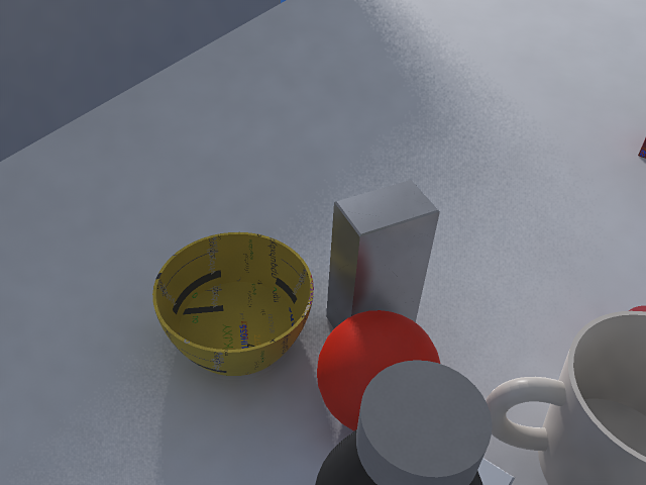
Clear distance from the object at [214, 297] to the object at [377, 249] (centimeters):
0.9
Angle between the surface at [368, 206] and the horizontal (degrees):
0
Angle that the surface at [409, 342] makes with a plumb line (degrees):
67
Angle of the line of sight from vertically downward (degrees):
46
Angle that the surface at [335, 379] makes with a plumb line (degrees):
28
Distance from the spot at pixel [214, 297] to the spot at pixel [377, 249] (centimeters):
10.8
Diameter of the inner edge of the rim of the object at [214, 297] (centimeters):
7.6
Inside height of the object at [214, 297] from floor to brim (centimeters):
2.9
